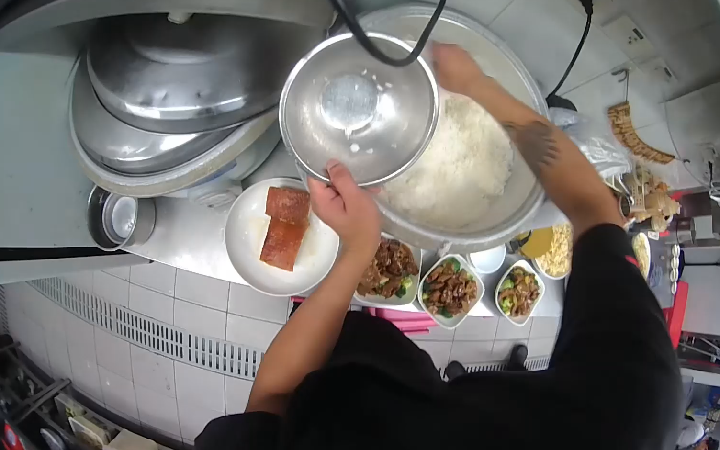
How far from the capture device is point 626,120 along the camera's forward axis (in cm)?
54.3

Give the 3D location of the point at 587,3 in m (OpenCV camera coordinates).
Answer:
(0.364, -0.370, 0.273)

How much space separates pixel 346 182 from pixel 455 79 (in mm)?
255

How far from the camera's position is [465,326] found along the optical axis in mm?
1513

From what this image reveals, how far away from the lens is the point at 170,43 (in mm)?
243

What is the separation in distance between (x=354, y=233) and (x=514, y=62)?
464 millimetres

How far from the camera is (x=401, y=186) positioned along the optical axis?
1.557ft

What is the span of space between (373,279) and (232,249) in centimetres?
29.0

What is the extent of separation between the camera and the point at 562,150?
0.928ft

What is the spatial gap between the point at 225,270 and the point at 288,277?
0.530 feet

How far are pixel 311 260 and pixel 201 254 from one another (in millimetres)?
258

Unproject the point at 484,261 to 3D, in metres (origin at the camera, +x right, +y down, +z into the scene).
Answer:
(0.289, 0.088, 0.646)

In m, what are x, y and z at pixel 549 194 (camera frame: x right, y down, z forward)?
(0.236, -0.037, 0.315)

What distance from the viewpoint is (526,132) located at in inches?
13.03

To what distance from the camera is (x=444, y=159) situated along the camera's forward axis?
55.0cm

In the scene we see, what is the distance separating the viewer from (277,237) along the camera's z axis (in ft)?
1.792

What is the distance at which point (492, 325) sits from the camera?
1529 mm
